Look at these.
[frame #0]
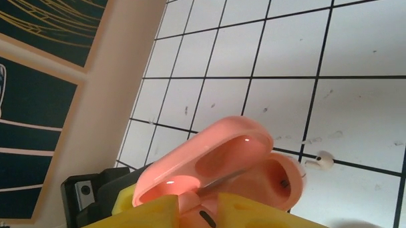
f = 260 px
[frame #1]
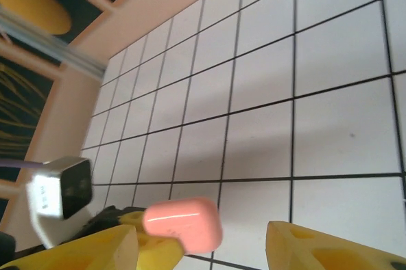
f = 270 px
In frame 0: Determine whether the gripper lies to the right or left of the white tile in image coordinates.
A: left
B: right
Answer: A
